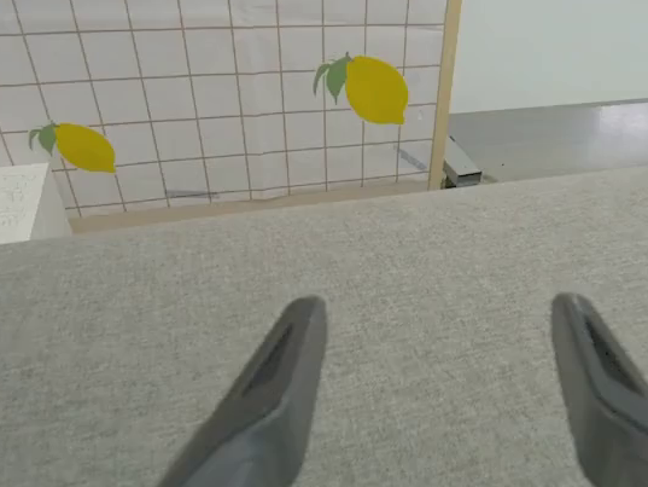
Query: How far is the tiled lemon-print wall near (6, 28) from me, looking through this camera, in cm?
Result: 62.2 cm.
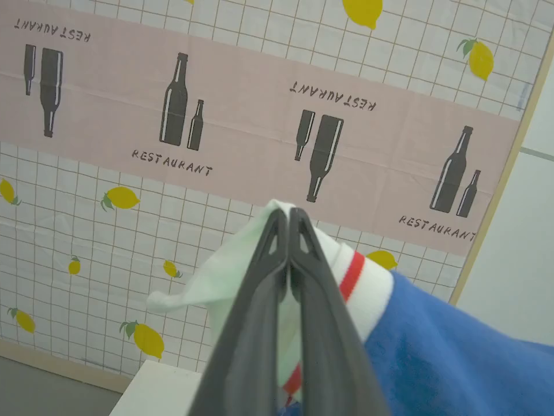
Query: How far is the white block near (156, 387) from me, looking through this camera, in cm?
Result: 67.2 cm.
